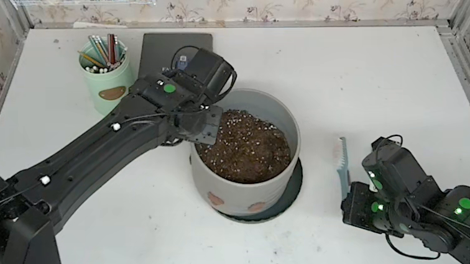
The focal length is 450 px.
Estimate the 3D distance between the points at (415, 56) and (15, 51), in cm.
105.7
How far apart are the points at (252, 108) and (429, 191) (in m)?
0.363
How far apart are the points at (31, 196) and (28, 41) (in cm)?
85.5
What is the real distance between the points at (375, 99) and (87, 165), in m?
0.777
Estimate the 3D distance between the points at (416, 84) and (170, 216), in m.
0.660
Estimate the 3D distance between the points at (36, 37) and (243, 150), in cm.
67.8
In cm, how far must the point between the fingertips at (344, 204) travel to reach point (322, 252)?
12.1
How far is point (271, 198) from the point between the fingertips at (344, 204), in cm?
12.7
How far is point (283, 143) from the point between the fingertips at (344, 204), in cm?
16.1
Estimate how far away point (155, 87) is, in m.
0.584
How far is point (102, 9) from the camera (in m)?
1.230
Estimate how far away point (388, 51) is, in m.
1.184
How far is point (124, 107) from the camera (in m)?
0.556
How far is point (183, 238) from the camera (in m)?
0.895
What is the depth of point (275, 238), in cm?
86.9
